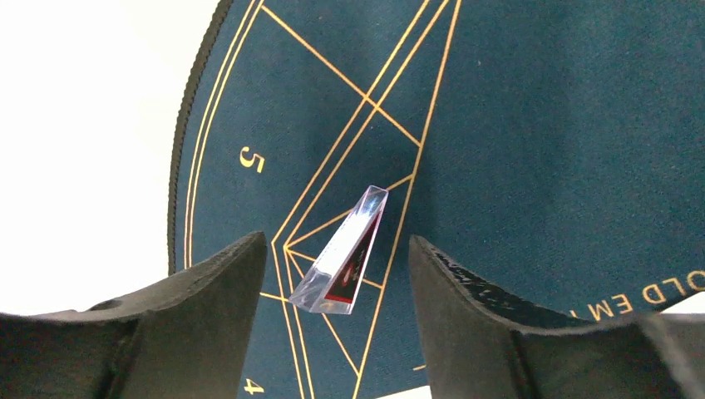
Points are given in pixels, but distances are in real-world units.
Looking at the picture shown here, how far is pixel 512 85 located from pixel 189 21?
0.178 meters

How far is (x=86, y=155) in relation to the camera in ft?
0.809

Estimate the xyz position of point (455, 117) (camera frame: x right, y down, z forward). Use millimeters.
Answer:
(45, -37, 156)

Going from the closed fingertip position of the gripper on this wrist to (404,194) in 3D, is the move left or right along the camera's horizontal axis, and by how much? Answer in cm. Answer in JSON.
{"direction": "right", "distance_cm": 3.1}

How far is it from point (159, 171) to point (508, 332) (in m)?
0.236

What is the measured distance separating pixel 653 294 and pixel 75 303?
0.354m

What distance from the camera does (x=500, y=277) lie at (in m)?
0.161

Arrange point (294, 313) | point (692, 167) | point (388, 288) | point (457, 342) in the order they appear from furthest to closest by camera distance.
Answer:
point (294, 313) → point (388, 288) → point (692, 167) → point (457, 342)

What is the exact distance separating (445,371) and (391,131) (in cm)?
10.7

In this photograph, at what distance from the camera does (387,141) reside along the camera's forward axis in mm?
170

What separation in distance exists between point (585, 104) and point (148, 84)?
23.9 cm

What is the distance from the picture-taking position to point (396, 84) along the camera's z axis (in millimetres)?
163

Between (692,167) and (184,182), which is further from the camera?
(184,182)

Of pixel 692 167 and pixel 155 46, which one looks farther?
pixel 155 46

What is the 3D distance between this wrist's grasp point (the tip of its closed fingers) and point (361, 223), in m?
0.017

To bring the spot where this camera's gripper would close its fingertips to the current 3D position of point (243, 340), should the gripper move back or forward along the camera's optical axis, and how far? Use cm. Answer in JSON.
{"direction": "back", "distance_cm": 2.8}

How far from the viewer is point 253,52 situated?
7.42 inches

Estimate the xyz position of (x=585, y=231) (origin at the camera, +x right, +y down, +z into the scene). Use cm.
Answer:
(9.5, 1.2, 14.5)

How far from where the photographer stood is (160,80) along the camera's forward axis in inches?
8.67

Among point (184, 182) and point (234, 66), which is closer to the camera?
point (234, 66)

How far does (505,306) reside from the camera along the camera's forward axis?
0.078 metres

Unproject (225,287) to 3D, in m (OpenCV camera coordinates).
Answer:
(-0.036, 0.025, 0.103)

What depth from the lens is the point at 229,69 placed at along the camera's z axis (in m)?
0.196

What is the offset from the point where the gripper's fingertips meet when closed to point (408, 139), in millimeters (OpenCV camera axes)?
(32, -46, 17)

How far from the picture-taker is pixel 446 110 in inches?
6.19

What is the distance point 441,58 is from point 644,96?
76 millimetres

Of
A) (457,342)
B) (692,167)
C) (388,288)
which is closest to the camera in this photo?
(457,342)
